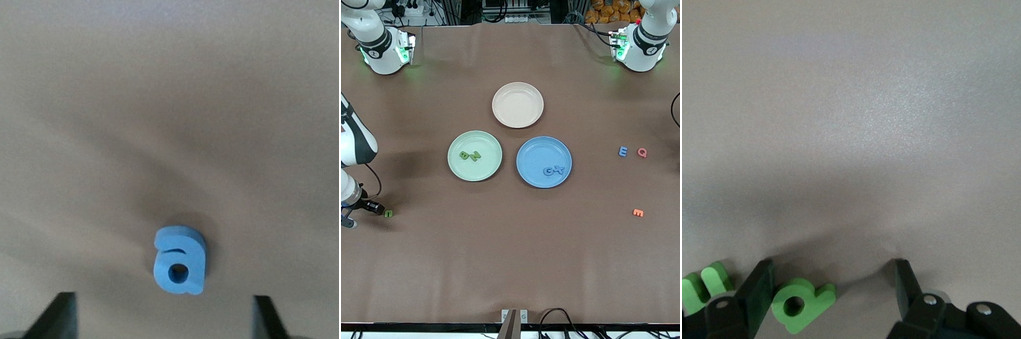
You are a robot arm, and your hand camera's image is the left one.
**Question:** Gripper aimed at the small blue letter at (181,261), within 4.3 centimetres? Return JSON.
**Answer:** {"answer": true}

